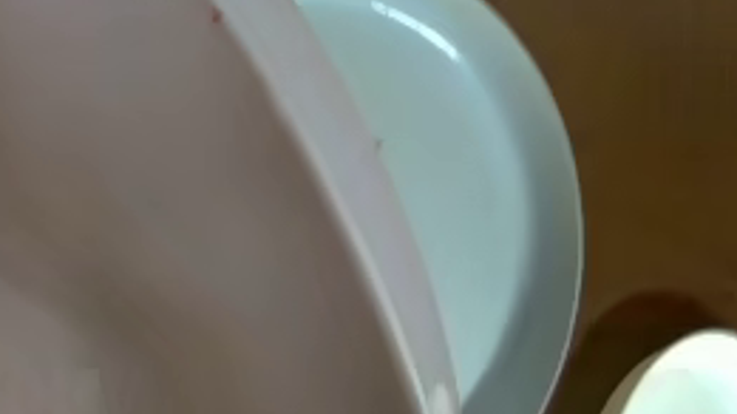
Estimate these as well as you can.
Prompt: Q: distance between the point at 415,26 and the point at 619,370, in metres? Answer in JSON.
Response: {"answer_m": 0.186}

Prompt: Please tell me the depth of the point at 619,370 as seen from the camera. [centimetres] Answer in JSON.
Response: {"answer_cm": 40.0}

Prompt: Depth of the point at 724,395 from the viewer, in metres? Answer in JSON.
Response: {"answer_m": 0.438}

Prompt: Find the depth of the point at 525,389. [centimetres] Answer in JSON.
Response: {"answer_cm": 32.8}

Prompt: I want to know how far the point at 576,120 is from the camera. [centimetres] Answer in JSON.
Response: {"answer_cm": 40.5}

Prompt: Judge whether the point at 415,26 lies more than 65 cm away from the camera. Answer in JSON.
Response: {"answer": false}

